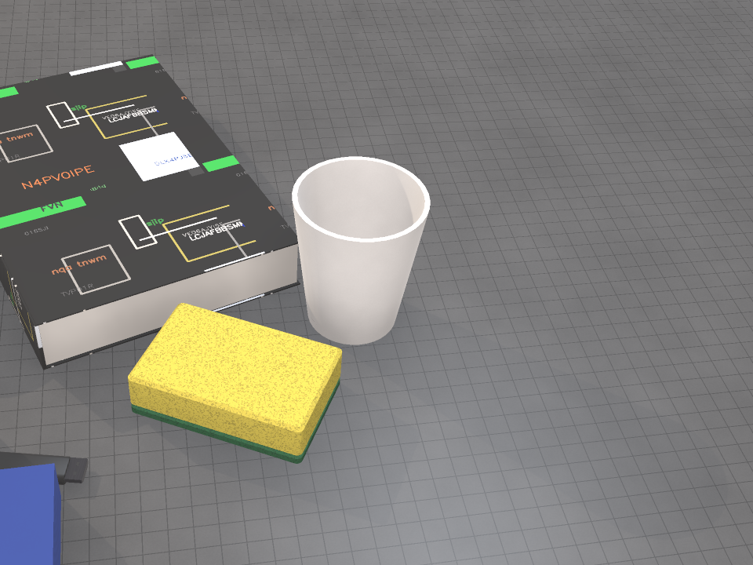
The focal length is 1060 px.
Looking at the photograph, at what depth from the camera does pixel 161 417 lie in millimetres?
582

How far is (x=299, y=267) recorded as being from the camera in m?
0.688

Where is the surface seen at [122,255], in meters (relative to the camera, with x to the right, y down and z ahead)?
(-0.151, -0.016, 0.631)

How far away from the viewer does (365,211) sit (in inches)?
25.43

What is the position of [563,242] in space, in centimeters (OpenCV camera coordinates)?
(12.8, -2.7, 72.7)

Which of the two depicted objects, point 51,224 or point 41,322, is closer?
point 41,322

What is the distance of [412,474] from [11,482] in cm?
20.5

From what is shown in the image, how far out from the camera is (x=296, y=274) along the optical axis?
0.672 meters

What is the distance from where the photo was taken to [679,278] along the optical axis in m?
0.709

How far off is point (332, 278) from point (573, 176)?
0.866 feet

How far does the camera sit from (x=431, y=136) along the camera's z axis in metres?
0.811

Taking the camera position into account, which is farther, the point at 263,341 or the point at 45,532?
the point at 263,341

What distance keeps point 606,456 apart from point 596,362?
7.2 cm

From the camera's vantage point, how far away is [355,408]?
0.604 m

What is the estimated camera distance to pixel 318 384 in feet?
1.889

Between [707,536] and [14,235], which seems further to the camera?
[14,235]

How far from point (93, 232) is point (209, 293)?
0.080 m
